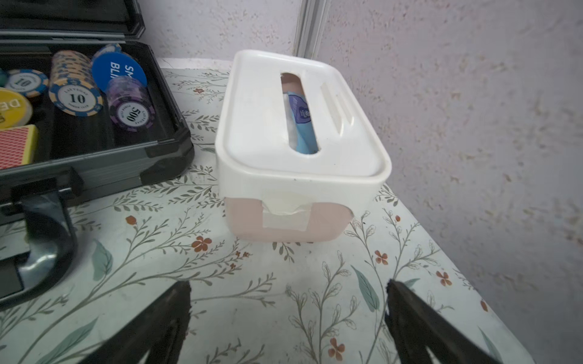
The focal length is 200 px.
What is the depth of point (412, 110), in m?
0.281
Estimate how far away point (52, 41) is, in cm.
24.3
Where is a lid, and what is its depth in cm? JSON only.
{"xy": [252, 137], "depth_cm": 14.1}
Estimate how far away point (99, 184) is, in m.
0.163
